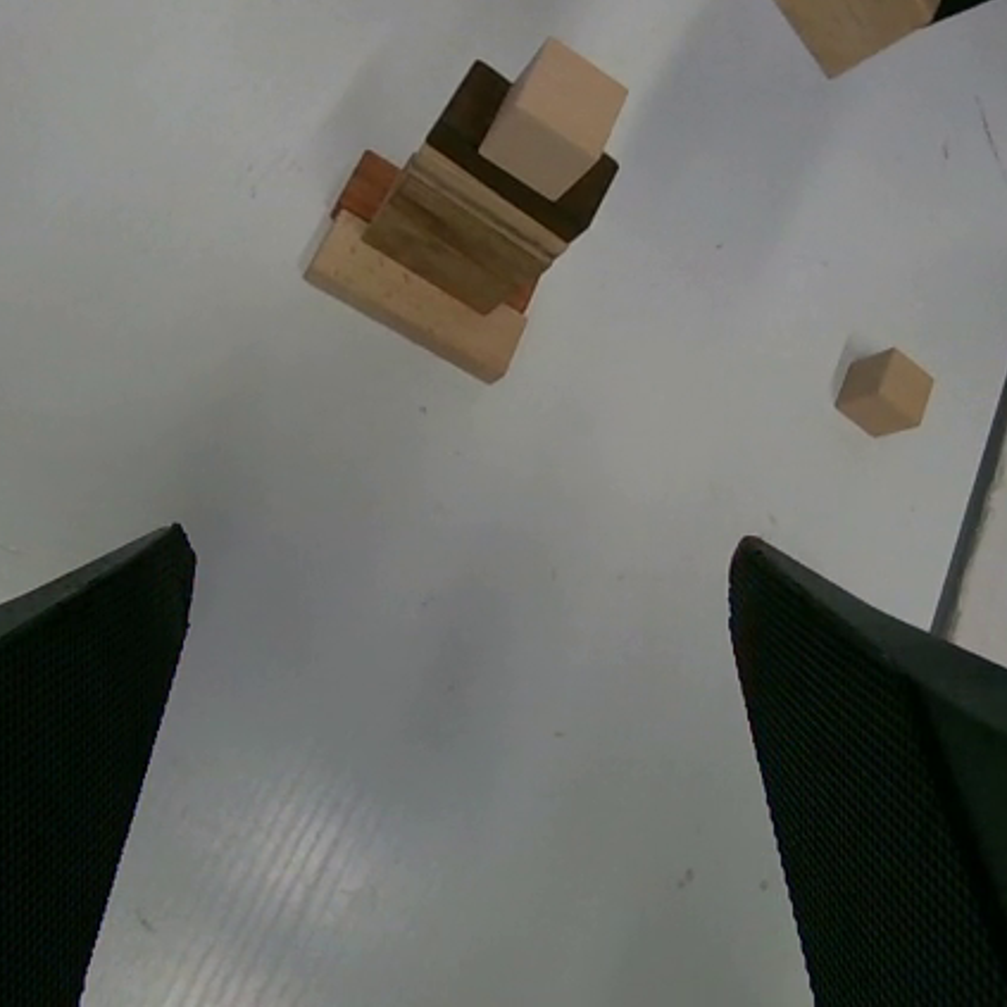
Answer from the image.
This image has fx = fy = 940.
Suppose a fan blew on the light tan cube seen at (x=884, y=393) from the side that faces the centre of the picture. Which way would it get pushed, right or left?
Right
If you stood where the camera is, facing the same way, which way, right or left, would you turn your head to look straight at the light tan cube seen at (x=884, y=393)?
Right
